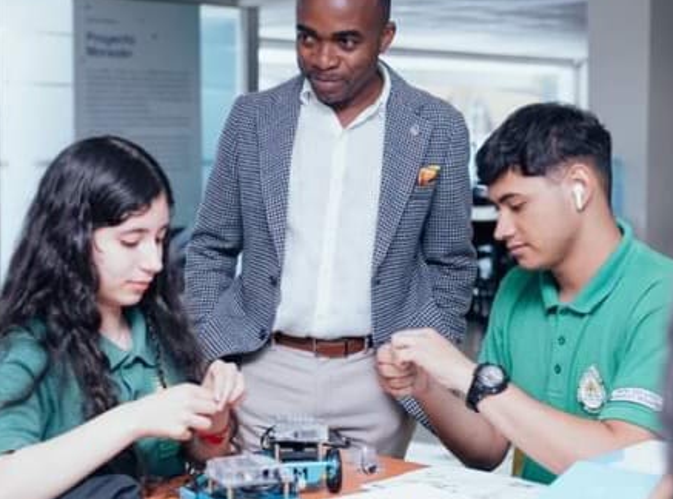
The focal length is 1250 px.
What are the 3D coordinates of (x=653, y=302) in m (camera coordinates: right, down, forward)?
(0.53, 0.09, 2.08)

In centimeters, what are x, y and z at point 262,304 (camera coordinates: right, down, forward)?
(-15, 11, 253)

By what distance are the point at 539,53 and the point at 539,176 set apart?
45.7ft

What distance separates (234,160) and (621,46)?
549 cm

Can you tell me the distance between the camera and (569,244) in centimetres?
216

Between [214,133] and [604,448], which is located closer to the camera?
[604,448]

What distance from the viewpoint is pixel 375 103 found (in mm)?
2581

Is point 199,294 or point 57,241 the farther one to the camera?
point 199,294

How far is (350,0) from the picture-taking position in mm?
2498

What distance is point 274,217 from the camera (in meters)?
2.54

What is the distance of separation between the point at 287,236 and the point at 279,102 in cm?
29

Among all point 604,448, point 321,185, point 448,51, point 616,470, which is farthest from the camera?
point 448,51

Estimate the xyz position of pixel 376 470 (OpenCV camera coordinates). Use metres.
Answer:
(0.07, 0.37, 2.10)

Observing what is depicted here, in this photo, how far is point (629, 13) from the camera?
7.61 metres

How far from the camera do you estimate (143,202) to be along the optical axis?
205 centimetres

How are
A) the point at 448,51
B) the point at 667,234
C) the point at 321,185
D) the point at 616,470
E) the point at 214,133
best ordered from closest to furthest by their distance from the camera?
1. the point at 616,470
2. the point at 321,185
3. the point at 667,234
4. the point at 214,133
5. the point at 448,51

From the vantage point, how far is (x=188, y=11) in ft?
30.5

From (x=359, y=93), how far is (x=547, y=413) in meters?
0.89

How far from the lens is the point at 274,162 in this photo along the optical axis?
2.56m

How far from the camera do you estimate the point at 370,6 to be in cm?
252

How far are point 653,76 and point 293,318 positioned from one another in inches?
218

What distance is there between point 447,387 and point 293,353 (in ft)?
1.83

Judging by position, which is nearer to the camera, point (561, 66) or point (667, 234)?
point (667, 234)
